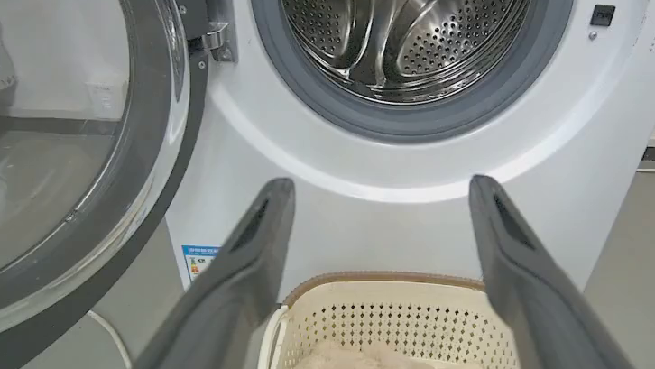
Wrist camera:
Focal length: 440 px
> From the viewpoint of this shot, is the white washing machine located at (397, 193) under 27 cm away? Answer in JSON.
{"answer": false}
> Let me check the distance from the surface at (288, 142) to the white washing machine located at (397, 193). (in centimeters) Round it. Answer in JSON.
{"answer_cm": 15}
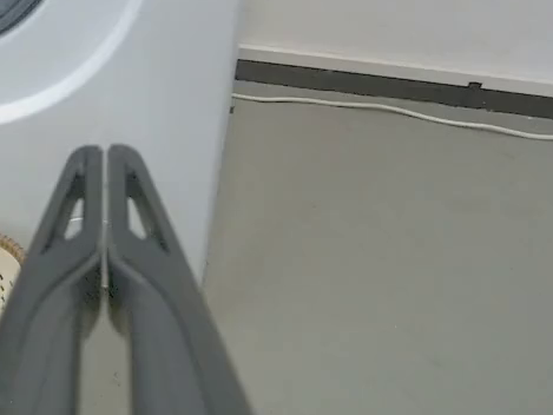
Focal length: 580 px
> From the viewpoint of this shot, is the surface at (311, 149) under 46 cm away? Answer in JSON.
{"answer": false}
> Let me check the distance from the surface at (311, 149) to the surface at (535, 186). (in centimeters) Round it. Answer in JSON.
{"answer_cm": 32}
